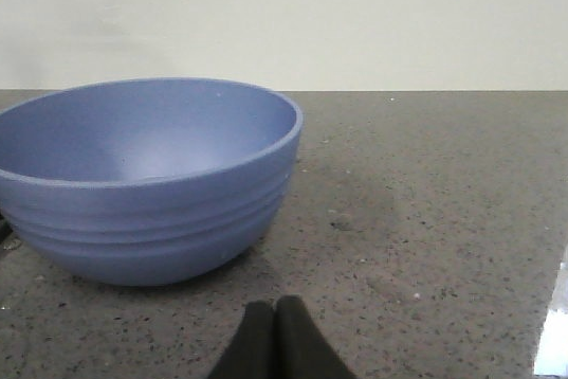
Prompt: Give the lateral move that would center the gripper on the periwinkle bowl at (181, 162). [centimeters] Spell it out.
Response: Left six centimetres

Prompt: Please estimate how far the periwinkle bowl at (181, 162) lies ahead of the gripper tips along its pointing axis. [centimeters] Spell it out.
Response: Twenty-one centimetres

